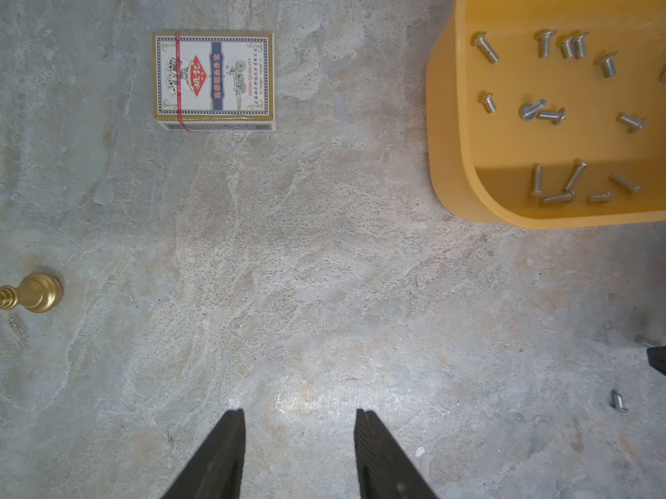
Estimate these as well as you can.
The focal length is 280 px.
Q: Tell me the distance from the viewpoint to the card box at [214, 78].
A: 197 mm
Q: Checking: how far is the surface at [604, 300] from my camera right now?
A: 256 mm
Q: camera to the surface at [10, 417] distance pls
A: 191 mm
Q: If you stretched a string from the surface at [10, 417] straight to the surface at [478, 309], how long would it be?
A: 388 mm
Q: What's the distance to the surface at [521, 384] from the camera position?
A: 247 mm
